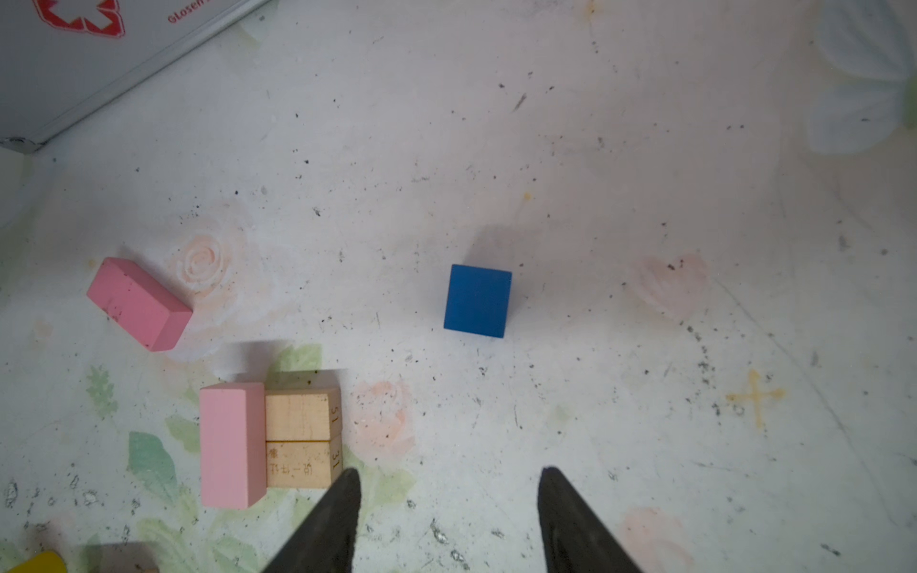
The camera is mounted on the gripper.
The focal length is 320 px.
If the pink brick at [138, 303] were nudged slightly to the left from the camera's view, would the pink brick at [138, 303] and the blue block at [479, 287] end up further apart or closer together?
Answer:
Further apart
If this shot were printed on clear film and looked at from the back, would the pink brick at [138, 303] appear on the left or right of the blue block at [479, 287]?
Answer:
Right
